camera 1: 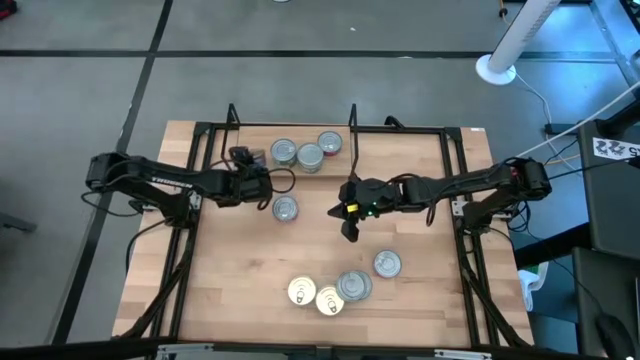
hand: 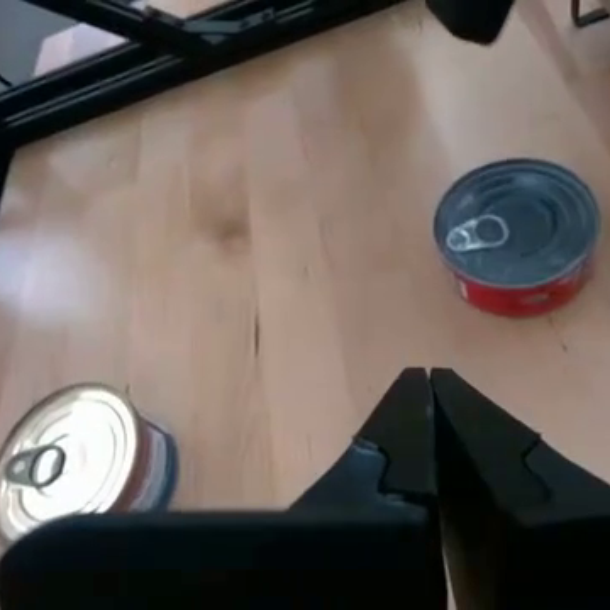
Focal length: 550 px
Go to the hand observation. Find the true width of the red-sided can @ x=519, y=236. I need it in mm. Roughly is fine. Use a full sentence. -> The width of the red-sided can @ x=519, y=236 is 83 mm.
